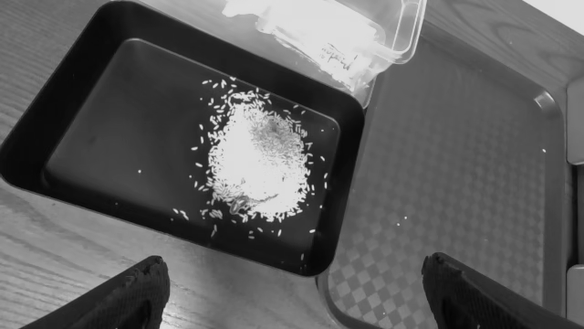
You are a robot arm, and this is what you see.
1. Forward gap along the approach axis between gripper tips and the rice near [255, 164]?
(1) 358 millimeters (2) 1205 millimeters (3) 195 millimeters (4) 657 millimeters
3
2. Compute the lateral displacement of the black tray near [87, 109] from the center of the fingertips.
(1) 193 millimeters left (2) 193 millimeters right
1
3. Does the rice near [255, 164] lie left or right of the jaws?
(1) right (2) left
2
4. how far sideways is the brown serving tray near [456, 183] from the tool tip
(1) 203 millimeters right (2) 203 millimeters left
1
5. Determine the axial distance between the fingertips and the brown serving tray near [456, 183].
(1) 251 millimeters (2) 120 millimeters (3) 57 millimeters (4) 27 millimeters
1
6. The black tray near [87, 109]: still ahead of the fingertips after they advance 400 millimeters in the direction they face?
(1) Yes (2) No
2
